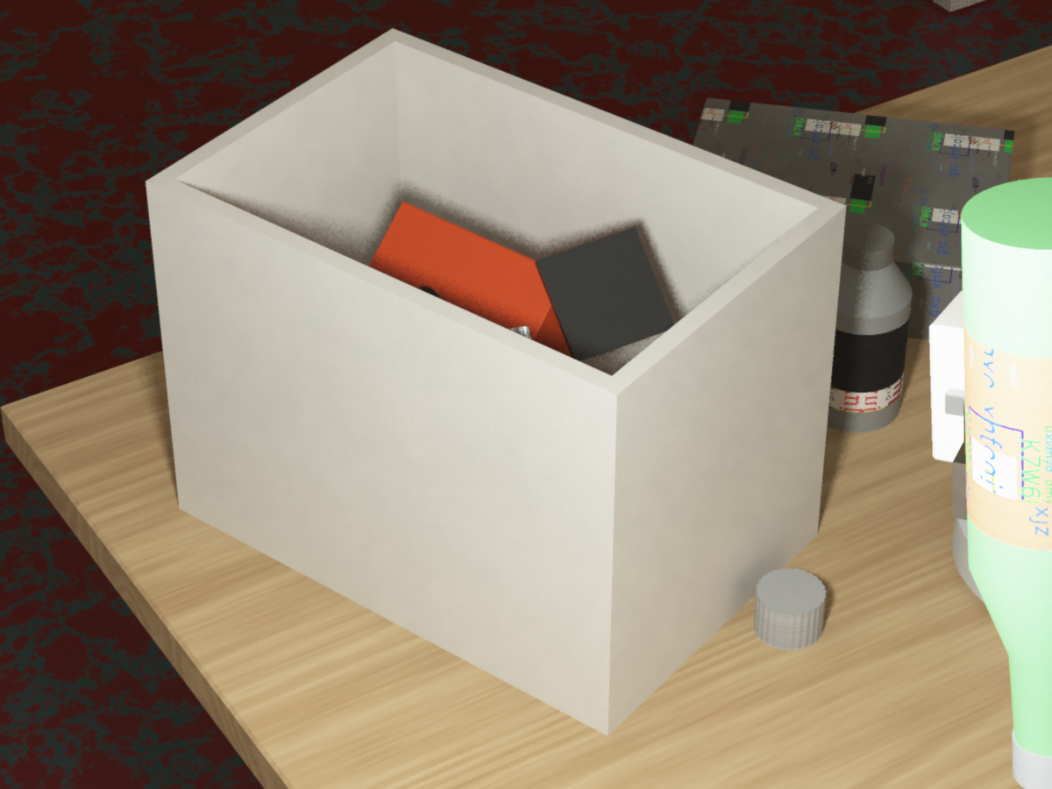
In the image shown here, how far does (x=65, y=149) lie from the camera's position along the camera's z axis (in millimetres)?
3410

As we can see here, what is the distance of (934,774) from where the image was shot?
1338 millimetres

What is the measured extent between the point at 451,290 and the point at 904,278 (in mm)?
290

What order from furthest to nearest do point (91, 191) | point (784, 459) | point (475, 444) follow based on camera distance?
point (91, 191)
point (784, 459)
point (475, 444)

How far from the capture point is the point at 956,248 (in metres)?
1.61

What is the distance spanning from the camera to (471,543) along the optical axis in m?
1.35

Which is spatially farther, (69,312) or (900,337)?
(69,312)

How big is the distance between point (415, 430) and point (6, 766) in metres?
1.32

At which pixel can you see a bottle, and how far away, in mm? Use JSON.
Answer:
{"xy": [869, 332], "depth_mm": 1516}

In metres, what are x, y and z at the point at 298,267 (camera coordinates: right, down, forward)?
(-0.114, -0.063, 1.327)

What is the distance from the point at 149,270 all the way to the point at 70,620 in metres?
0.62

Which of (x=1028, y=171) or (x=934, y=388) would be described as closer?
(x=934, y=388)

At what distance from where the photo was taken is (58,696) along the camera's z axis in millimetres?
2609

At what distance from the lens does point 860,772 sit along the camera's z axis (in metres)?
1.34

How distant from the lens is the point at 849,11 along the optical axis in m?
3.70

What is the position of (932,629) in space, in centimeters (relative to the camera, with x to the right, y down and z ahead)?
(21.8, 12.6, 142.4)

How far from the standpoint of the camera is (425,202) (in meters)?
1.54

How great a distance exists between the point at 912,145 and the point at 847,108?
1808mm
